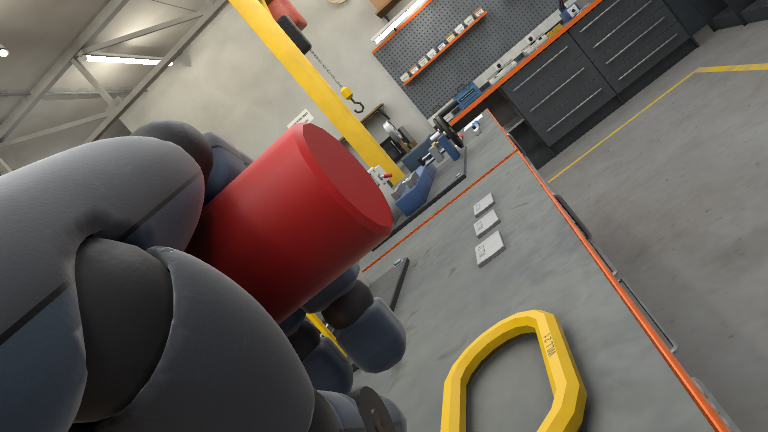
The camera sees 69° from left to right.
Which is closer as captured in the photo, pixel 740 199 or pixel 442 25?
pixel 740 199

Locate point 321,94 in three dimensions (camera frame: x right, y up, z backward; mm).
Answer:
(-384, 747, -3447)

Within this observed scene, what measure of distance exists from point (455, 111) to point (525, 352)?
573.3 centimetres

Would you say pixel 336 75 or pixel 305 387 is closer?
pixel 305 387

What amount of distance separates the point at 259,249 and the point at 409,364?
19.69 inches

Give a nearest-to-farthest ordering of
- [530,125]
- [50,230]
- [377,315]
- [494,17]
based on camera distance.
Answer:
[50,230], [377,315], [530,125], [494,17]

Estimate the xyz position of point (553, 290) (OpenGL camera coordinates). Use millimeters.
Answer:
(144, -63, -476)

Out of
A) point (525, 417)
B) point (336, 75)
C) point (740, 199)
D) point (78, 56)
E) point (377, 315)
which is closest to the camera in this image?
point (377, 315)

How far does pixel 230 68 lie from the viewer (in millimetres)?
6246

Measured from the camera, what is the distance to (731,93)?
338.2 cm

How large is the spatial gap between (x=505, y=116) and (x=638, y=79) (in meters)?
1.336

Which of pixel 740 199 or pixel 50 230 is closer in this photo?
pixel 50 230

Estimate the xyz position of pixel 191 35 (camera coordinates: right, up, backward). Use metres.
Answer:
(-1.513, 1.419, -4.407)

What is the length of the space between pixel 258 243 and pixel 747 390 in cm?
173.2

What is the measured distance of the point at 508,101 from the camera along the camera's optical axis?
5.638 m

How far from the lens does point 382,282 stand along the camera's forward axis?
977mm

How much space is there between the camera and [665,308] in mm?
2023

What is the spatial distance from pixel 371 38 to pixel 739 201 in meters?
4.153

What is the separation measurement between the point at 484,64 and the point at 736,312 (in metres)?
4.501

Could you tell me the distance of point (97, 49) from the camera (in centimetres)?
456.6

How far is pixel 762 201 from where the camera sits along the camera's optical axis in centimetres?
215.6

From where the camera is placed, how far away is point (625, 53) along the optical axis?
500.5 centimetres

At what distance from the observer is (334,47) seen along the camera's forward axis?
6.030 metres
